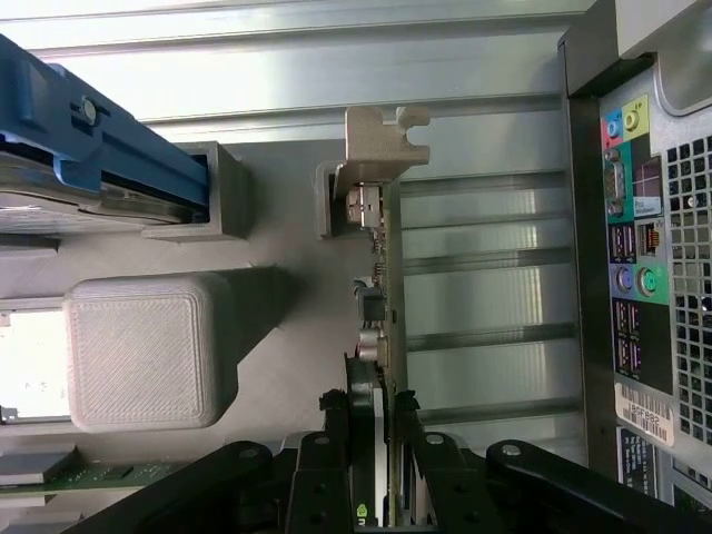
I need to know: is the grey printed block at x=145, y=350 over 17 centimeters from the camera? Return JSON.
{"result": false}
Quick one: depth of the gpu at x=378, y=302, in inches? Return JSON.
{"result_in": 6}
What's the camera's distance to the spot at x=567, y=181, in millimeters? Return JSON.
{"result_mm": 213}
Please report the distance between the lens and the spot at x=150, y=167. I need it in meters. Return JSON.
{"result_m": 0.13}
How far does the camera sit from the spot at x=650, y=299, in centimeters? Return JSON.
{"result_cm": 18}
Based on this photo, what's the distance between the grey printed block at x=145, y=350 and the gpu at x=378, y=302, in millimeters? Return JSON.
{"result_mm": 83}
